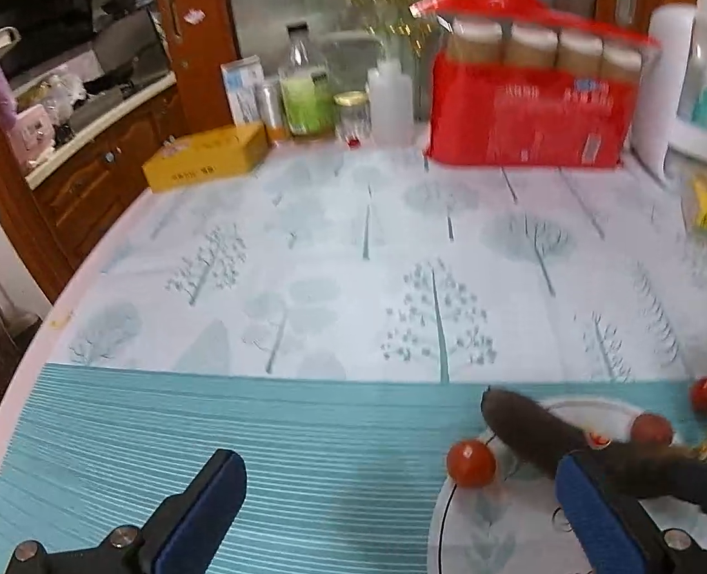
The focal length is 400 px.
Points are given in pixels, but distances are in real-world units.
Prompt: What's the as-the-crow-flies distance from the spot at (182, 277) to the spot at (219, 328)?
Response: 10.0 centimeters

Prompt: What's the as-the-crow-flies distance from the spot at (350, 348) to the spot at (335, 428)?
Response: 6.5 centimeters

Prompt: What's the as-the-crow-flies distance from the spot at (440, 490) to the spot at (366, 444)?
Response: 5.5 centimeters

Prompt: Okay, the spot at (366, 444) versus the spot at (637, 156): which one's closer to the camera?
Response: the spot at (366, 444)

Prompt: Compute the depth of the spot at (350, 348) in camera coordinates.
Response: 28.6 centimeters

